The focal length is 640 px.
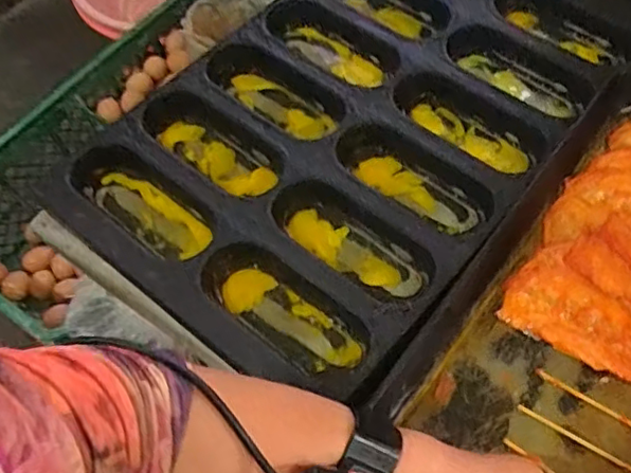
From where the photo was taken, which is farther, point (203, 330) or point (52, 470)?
point (203, 330)

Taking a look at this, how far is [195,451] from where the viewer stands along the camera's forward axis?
0.358 meters

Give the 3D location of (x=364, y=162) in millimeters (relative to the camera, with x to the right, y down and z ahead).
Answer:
(56, -80, 706)

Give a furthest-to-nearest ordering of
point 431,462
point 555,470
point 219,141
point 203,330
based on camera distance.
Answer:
point 219,141, point 203,330, point 555,470, point 431,462

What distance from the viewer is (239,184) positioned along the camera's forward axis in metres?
0.714

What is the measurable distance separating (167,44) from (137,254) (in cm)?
63.7

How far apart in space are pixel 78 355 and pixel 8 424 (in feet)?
0.285

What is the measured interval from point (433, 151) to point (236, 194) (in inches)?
8.61

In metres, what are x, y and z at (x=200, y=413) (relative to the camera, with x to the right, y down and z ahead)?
(-0.063, 0.100, 0.364)

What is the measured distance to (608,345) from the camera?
1.751 ft

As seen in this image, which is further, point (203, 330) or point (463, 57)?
point (463, 57)

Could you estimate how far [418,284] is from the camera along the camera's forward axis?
0.623 metres

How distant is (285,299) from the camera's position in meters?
0.633

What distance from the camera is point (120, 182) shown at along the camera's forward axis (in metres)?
0.734

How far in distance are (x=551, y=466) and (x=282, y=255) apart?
0.309 meters

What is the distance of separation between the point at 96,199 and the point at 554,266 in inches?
18.96

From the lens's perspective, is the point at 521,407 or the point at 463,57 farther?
the point at 463,57

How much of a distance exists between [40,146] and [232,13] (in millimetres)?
371

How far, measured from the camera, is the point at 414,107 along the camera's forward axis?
74.1 centimetres

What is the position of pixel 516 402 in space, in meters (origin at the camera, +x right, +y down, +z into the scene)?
(0.178, 0.148, 0.537)

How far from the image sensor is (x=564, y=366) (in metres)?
0.541

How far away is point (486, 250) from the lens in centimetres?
58.9

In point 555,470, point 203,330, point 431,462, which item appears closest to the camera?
point 431,462
